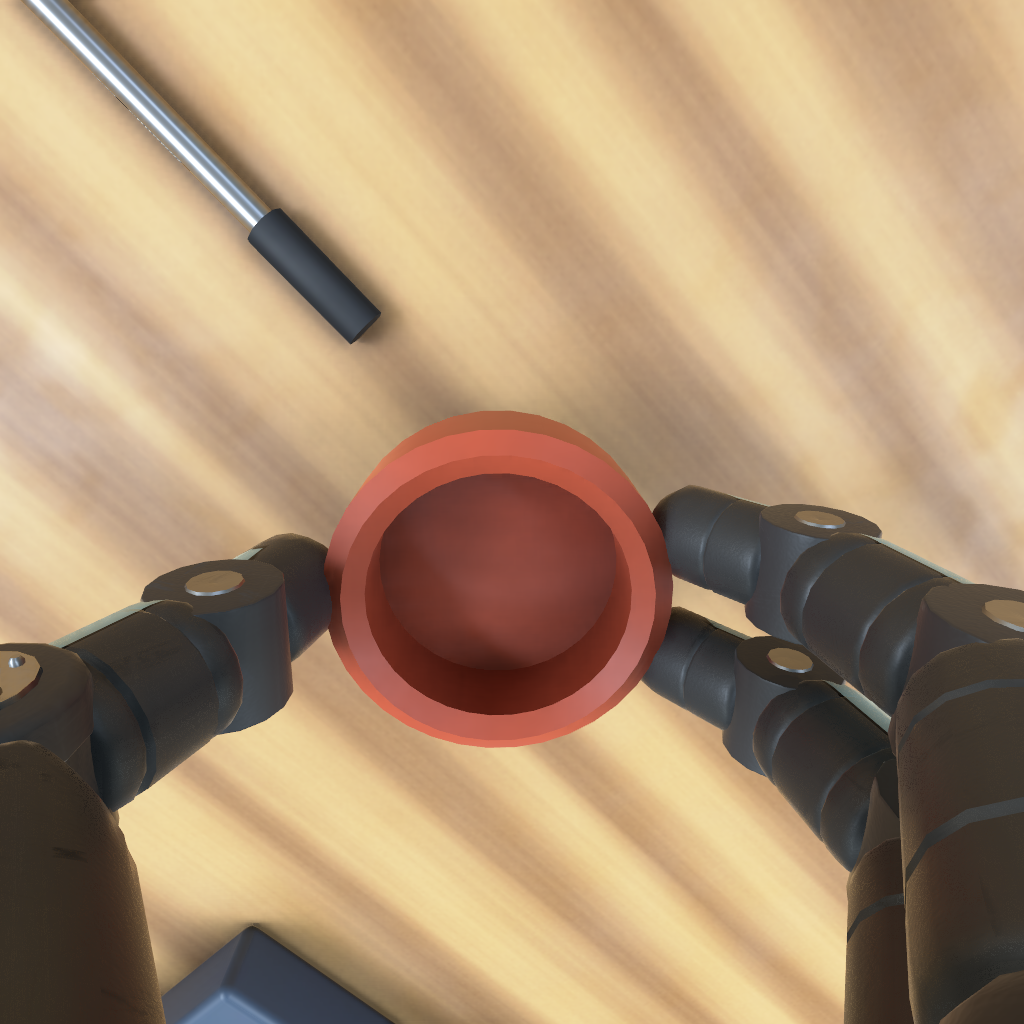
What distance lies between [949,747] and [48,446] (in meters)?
0.221

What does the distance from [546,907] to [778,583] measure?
0.187 m

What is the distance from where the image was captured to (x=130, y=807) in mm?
231

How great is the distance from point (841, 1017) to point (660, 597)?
0.806ft

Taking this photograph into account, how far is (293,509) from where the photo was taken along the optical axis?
0.647 feet

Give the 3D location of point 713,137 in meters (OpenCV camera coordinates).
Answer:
(0.051, -0.095, 0.167)

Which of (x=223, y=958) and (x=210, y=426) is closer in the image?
(x=210, y=426)

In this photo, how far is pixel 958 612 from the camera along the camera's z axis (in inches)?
3.43

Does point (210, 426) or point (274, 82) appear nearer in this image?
point (274, 82)

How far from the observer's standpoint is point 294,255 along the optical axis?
16.6 cm

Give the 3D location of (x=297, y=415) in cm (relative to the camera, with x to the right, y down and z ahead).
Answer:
(-6.1, -2.8, 18.9)

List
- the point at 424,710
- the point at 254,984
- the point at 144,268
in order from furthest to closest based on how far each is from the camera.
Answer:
the point at 254,984 > the point at 144,268 > the point at 424,710

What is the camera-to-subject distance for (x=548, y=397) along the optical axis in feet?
0.615

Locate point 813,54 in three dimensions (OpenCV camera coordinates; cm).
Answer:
(7.4, -11.2, 16.2)

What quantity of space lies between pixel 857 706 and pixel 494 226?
0.459 ft

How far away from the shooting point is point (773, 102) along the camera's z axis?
16.5 cm

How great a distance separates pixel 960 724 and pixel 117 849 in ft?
0.296

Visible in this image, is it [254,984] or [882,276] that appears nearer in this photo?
[882,276]

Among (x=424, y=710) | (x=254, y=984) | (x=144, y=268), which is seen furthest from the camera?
(x=254, y=984)

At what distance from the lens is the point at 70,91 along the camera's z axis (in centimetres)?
16.3

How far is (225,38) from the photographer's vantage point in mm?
160

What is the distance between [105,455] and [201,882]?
0.160 metres

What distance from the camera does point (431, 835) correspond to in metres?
0.236
